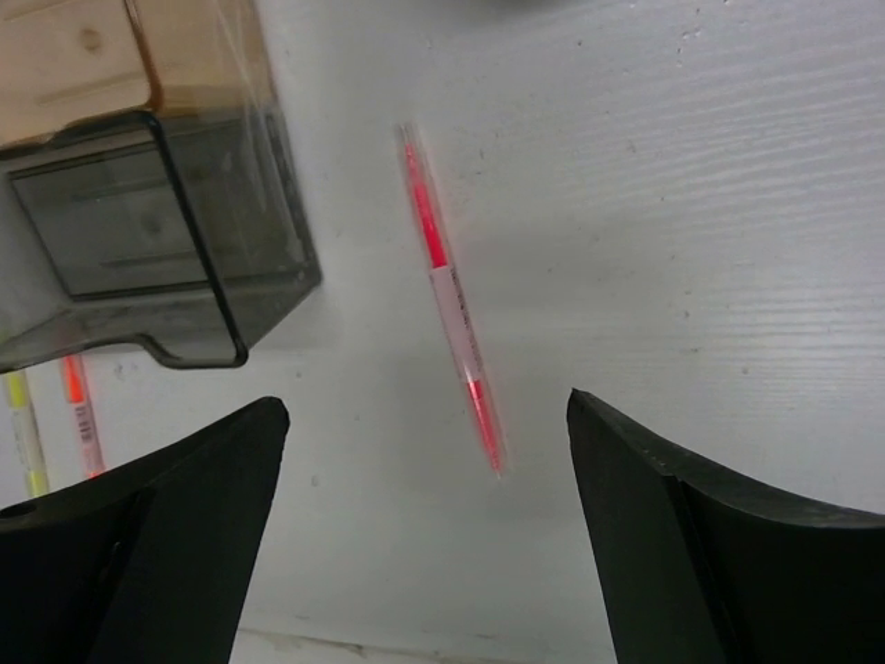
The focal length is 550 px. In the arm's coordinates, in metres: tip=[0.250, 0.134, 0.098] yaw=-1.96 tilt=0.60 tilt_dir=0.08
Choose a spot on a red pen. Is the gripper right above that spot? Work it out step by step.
Red pen: at (444, 277)
Going straight down, the gripper lands at: (487, 323)
Error right in the picture ≈ -0.017 m
Error up in the picture ≈ 0.018 m
Picture right, in the arm's axes = (cos(yaw), sin(yaw)) = (cos(-1.96), sin(-1.96)) = (-0.379, -0.925)
Picture up, in the arm's axes = (-sin(yaw), cos(yaw)) = (0.925, -0.379)
Move = error right × picture right + error up × picture up = -0.017 × (-0.379, -0.925) + 0.018 × (0.925, -0.379) = (0.023, 0.009) m
Goal = tip + move = (0.250, 0.134) + (0.023, 0.009) = (0.273, 0.143) m
Length of the move = √(0.023² + 0.009²) = 0.025 m
Lined up (within 0.02 m)? 0.025 ≥ 0.02, so no
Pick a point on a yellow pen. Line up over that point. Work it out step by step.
Yellow pen: at (22, 404)
Going straight down, the gripper lands at: (487, 323)
Error right in the picture ≈ -0.276 m
Error up in the picture ≈ -0.072 m
Picture right, in the arm's axes = (cos(yaw), sin(yaw)) = (cos(-1.96), sin(-1.96)) = (-0.379, -0.925)
Picture up, in the arm's axes = (-sin(yaw), cos(yaw)) = (0.925, -0.379)
Move = error right × picture right + error up × picture up = -0.276 × (-0.379, -0.925) + (-0.072) × (0.925, -0.379) = (0.038, 0.283) m
Goal = tip + move = (0.250, 0.134) + (0.038, 0.283) = (0.288, 0.417) m
Length of the move = √(0.038² + 0.283²) = 0.286 m
Lined up to begin with (within 0.02 m)? 0.286 ≥ 0.02, so no
